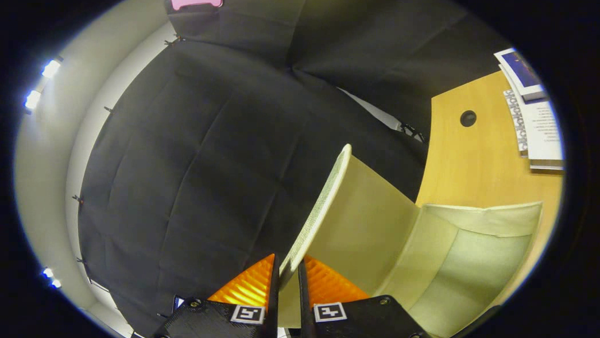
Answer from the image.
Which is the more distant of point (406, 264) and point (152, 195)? point (152, 195)
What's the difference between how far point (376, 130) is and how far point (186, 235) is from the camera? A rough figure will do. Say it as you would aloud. two hundred seventeen millimetres
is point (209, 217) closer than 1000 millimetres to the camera yes
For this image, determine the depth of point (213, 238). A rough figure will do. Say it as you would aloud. six hundred fifty-four millimetres
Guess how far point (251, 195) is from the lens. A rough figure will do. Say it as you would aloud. seven hundred twenty millimetres
